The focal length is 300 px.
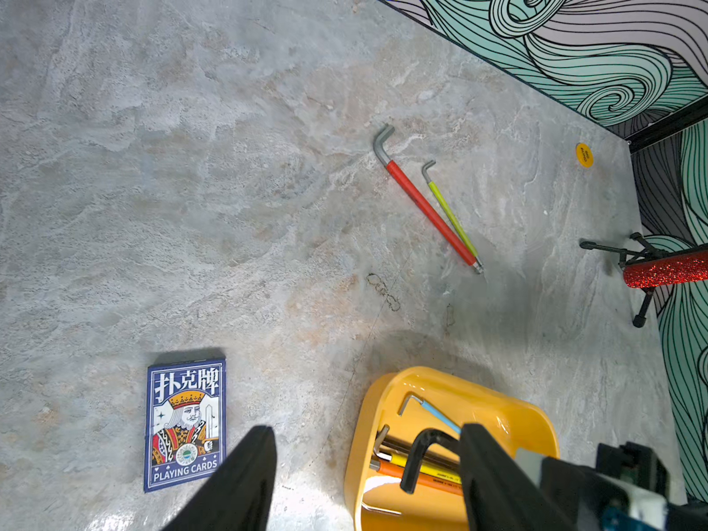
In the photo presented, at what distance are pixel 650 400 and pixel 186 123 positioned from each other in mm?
840

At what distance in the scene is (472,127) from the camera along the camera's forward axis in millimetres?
500

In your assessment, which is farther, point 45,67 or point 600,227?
point 600,227

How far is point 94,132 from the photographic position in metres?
0.300

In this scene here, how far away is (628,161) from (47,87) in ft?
3.329

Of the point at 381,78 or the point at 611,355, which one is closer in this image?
the point at 381,78

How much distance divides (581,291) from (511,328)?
7.59 inches

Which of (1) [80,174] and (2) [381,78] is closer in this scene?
(1) [80,174]

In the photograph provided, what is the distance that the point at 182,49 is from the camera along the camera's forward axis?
13.76 inches

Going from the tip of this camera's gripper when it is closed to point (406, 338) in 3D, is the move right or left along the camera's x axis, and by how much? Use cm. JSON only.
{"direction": "right", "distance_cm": 6.2}

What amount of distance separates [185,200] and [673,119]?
38.02 inches

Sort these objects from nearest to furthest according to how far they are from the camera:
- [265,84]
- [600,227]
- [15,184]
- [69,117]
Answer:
[15,184] → [69,117] → [265,84] → [600,227]

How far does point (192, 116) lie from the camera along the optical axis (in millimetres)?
337

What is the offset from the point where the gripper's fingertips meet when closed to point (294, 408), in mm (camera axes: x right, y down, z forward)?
(-65, 86, 213)

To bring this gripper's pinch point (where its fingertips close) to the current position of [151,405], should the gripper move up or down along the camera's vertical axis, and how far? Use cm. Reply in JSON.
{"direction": "down", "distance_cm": 5.6}

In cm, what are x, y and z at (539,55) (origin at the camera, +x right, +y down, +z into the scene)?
(35.3, -37.2, 55.2)

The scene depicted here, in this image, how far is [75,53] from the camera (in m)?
0.310

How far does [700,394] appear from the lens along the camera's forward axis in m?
0.540

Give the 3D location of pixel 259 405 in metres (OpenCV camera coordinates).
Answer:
(-0.092, 0.131, 0.297)

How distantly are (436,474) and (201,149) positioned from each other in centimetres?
42.9

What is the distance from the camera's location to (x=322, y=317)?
33.8 centimetres

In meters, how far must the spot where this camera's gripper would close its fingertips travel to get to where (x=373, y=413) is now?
0.204

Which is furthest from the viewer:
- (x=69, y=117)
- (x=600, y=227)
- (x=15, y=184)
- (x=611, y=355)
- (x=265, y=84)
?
(x=600, y=227)

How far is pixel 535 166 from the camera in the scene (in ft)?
1.775

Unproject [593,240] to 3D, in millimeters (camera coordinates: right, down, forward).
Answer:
(467, -46, 556)

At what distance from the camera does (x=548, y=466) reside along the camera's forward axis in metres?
0.169

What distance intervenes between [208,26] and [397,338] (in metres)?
0.420
